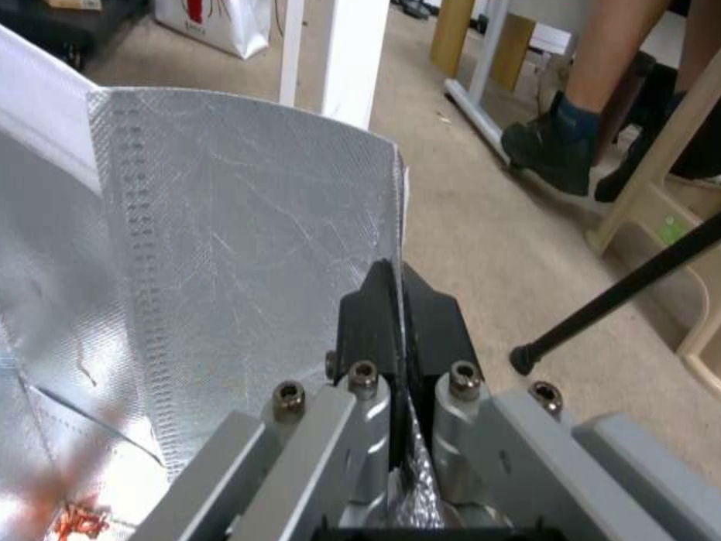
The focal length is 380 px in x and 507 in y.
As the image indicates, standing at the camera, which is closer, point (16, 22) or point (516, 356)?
point (516, 356)

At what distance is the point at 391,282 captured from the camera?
0.410 ft

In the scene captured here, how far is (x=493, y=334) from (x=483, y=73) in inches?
35.43

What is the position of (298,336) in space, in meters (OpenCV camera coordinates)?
(-0.027, 0.022, 0.169)

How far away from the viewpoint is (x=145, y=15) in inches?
45.59

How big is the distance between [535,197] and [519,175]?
0.104m

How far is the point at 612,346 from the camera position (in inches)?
24.18

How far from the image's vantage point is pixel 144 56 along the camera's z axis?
0.973 metres

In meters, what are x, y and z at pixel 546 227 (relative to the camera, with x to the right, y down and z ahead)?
(0.425, -0.072, 0.862)

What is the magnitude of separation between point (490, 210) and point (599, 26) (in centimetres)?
35.9

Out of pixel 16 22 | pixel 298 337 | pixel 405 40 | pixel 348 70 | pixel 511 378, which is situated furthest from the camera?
pixel 405 40

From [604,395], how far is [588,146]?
520 mm

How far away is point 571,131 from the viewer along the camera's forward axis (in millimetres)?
867

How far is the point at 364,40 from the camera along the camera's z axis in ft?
0.651

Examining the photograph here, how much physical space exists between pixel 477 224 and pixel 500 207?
0.122m

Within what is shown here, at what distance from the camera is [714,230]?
307 mm

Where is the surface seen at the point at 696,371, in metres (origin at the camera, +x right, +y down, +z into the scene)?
(0.548, 0.123, 0.612)

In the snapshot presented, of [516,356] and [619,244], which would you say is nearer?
[516,356]

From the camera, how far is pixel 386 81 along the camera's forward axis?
136.1 cm

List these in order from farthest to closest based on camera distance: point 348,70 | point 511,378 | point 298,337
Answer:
point 511,378 → point 348,70 → point 298,337

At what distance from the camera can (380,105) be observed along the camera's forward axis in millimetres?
1164

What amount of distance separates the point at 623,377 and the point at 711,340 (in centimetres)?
17.9
